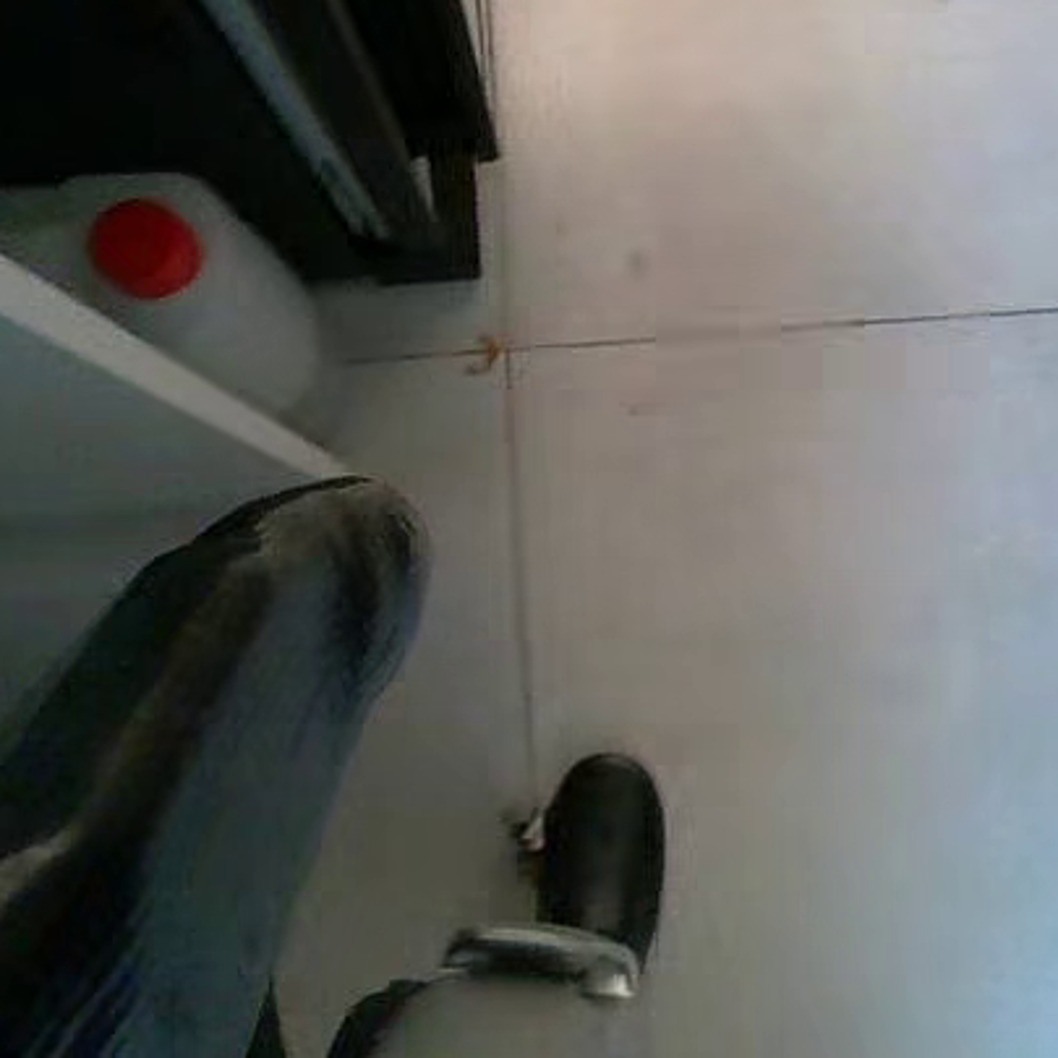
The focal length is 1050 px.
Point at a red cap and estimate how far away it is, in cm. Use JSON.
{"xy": [173, 272], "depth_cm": 45.7}
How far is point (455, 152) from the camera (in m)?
0.622
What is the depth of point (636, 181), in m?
0.704
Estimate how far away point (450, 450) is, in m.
0.668
